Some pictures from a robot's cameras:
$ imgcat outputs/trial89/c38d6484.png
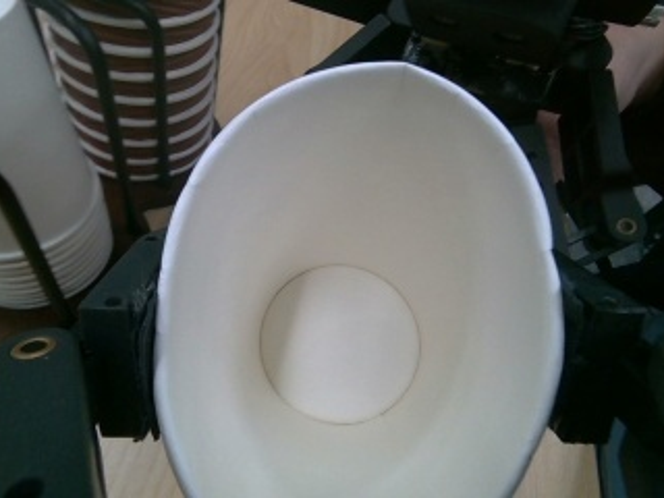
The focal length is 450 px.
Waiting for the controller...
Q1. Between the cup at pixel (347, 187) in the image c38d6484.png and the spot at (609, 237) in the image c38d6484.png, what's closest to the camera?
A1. The cup at pixel (347, 187) in the image c38d6484.png

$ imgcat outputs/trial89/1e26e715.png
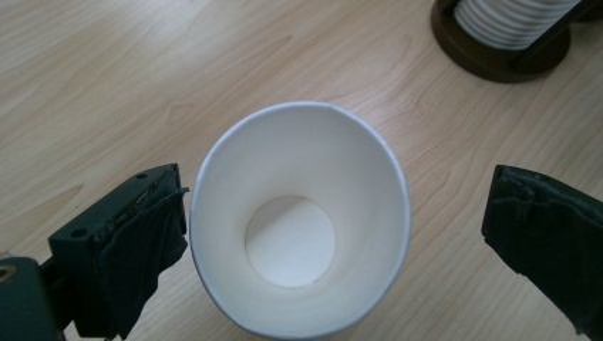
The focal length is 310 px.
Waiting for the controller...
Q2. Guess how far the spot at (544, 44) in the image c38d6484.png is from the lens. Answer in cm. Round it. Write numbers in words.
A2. Fourteen centimetres

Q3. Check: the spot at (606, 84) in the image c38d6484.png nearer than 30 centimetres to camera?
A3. Yep

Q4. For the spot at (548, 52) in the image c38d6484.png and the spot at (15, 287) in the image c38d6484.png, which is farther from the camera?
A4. The spot at (15, 287) in the image c38d6484.png

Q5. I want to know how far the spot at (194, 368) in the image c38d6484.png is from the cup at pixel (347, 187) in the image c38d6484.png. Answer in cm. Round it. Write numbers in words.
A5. Five centimetres

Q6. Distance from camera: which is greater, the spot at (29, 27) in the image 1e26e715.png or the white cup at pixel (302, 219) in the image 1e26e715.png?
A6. The spot at (29, 27) in the image 1e26e715.png

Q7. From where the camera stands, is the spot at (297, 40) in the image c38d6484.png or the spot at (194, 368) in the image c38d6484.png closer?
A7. The spot at (194, 368) in the image c38d6484.png

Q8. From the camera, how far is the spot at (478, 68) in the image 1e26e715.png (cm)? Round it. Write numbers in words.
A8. Twenty-three centimetres

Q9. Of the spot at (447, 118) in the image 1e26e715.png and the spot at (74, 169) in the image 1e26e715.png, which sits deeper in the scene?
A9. The spot at (447, 118) in the image 1e26e715.png

